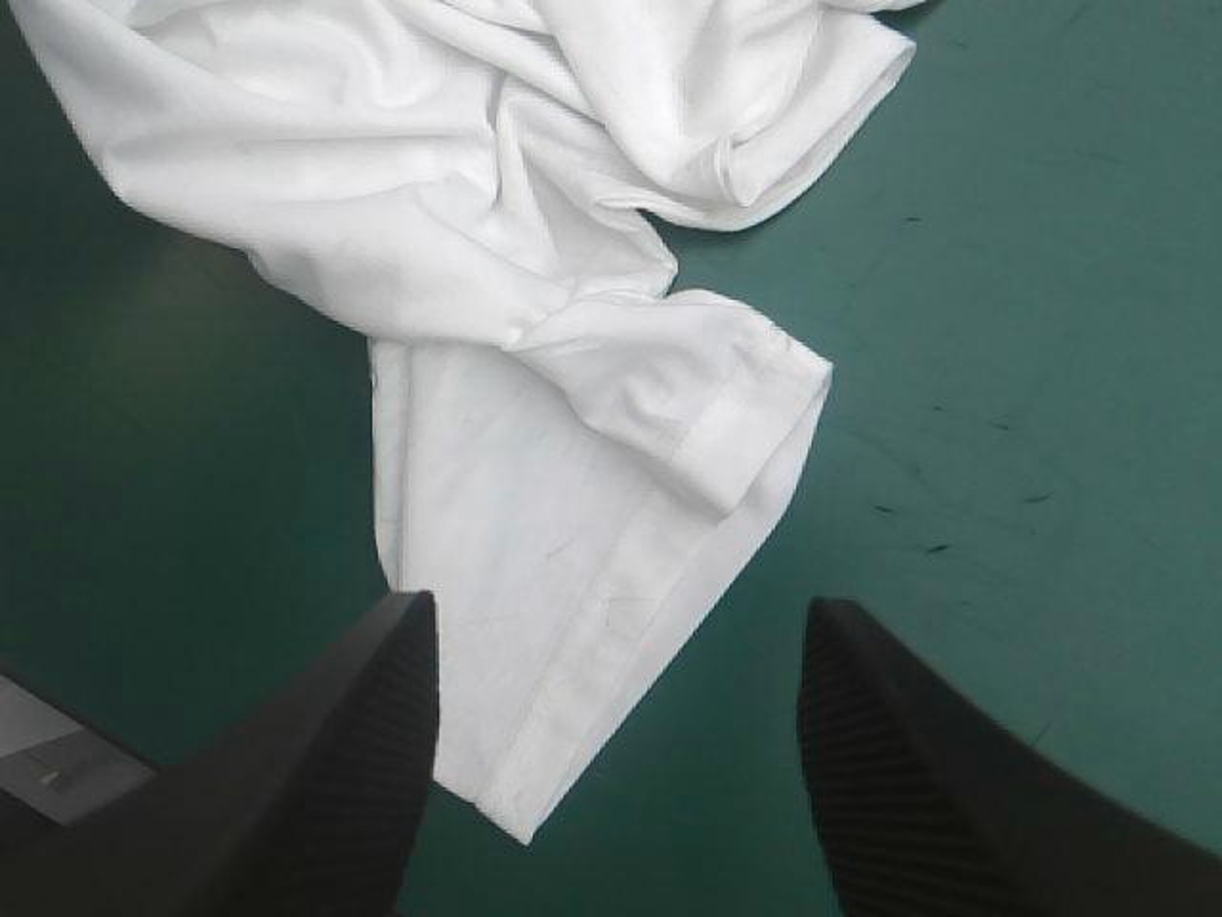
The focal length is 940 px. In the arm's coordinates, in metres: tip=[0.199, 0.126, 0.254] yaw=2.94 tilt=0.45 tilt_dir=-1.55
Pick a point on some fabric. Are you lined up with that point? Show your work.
Fabric: pixel (434, 170)
Where the gripper would land: (667, 562)
Gap right in the image ~ -0.076 m
Gap up in the image ~ 0.121 m
Image right, in the arm's axes = (cos(yaw), sin(yaw)) = (cos(2.94), sin(2.94)) = (-0.980, 0.200)
Image up, in the arm's axes = (-sin(yaw), cos(yaw)) = (-0.200, -0.980)
Move = gap right * image right + gap up * image up = -0.076 * (-0.980, 0.200) + 0.121 * (-0.200, -0.980) = (0.050, -0.134) m
Goal = tip + move = (0.199, 0.126) + (0.050, -0.134) = (0.249, -0.008) m
Length of the move = sqrt(0.050**2 + (-0.134)**2) = 0.143 m
Lined up (within 0.02 m)? 0.143 >= 0.02, so no
